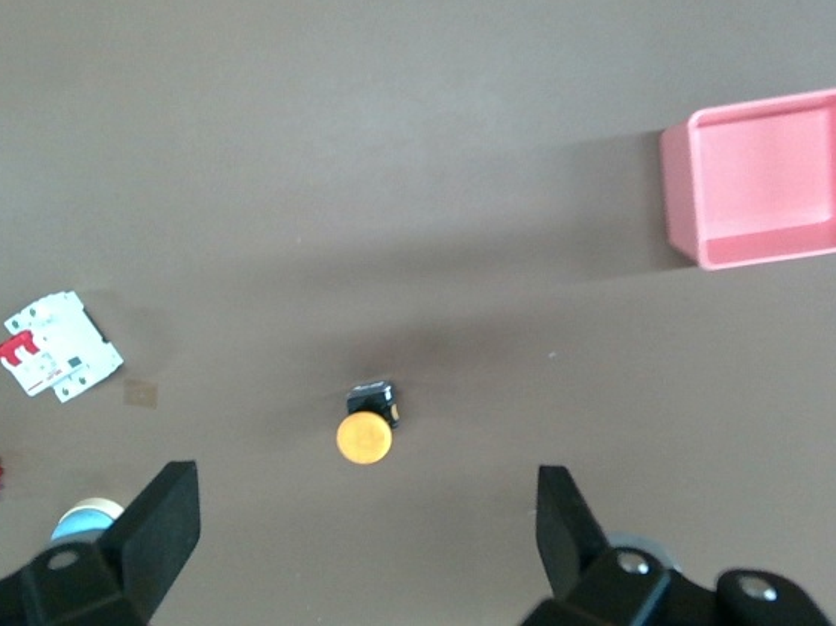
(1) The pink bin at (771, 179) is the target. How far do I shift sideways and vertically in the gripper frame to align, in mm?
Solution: To center the pink bin at (771, 179) on the tool axis, the gripper moves 298 millimetres right and 98 millimetres up.
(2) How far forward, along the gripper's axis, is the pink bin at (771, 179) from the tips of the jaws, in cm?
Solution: 30.0 centimetres more.
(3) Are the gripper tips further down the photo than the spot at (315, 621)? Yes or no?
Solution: No.
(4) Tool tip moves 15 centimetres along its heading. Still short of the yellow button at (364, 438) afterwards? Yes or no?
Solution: yes
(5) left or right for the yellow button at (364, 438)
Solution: From what I can see, left.
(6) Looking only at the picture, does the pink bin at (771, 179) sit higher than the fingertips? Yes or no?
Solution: Yes.
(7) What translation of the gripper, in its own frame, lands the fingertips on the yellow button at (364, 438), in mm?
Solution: It's 21 millimetres left, 89 millimetres down and 239 millimetres forward in the gripper's frame.
